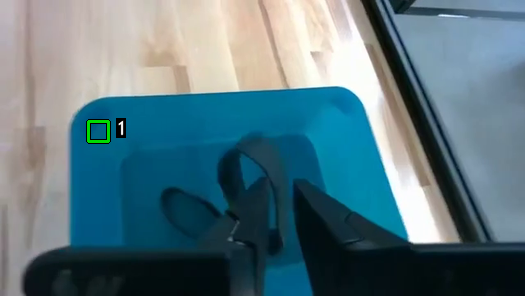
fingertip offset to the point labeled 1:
Left by 10.7 cm / up by 0.9 cm / forward by 5.4 cm
